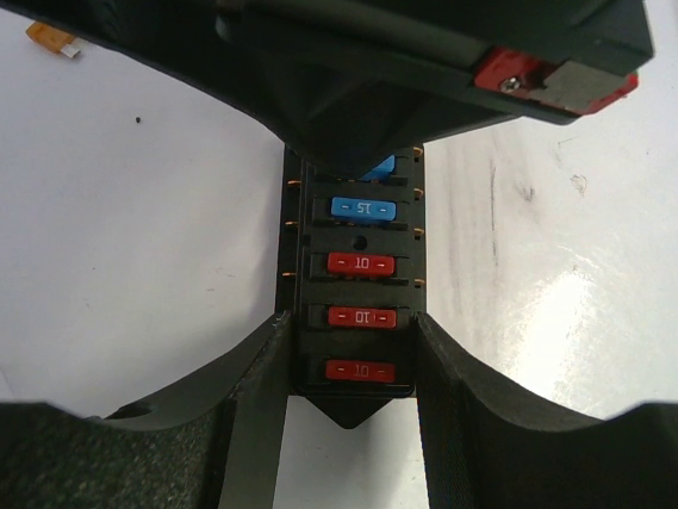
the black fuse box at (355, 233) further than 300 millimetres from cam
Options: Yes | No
No
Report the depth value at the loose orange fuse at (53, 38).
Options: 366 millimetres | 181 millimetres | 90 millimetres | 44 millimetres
181 millimetres
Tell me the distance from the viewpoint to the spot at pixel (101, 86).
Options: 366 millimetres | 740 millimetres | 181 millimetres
181 millimetres
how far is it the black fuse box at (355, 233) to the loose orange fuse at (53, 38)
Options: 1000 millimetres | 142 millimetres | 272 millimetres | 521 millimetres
142 millimetres
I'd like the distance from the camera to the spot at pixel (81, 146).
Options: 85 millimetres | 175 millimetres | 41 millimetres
175 millimetres
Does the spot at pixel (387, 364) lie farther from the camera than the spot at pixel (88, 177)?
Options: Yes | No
No
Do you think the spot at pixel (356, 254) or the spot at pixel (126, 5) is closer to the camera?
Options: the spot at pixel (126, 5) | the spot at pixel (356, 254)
the spot at pixel (126, 5)
